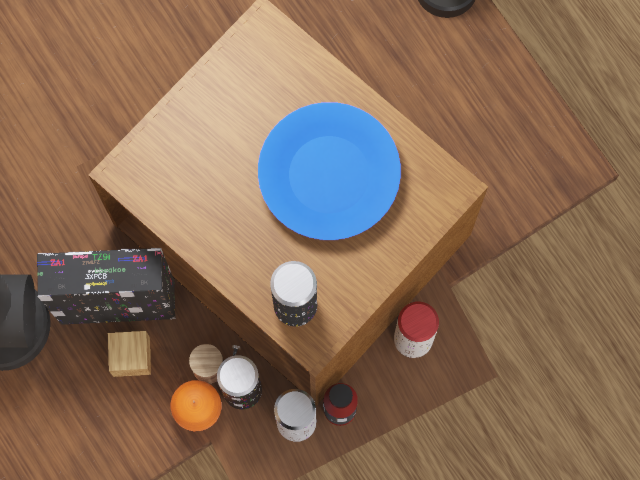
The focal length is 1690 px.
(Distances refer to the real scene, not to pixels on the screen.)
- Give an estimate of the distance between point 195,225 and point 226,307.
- 0.8 ft
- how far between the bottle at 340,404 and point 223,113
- 1.3 ft
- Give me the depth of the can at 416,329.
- 7.1 ft
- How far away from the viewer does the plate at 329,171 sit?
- 6.9 ft
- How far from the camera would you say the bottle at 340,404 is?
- 7.0 ft
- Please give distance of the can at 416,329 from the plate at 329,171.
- 0.8 ft
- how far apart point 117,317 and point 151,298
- 0.4 ft
